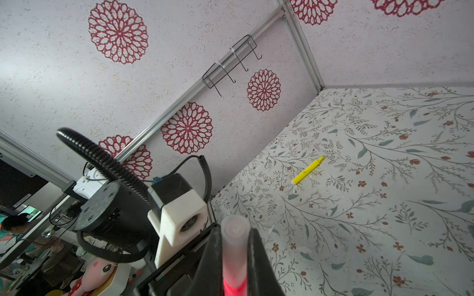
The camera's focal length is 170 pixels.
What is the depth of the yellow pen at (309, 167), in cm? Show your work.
Real span ≈ 12.5 cm
Edges: (292, 183), (324, 155)
Apparent span = √((324 - 292)² + (183 - 155)²) = 43 px
Distance = focal length × real span / apparent span = 170 × 12.5 / 43 = 49.4 cm
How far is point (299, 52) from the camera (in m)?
0.755
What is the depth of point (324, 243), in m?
0.353
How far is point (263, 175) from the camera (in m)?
0.621
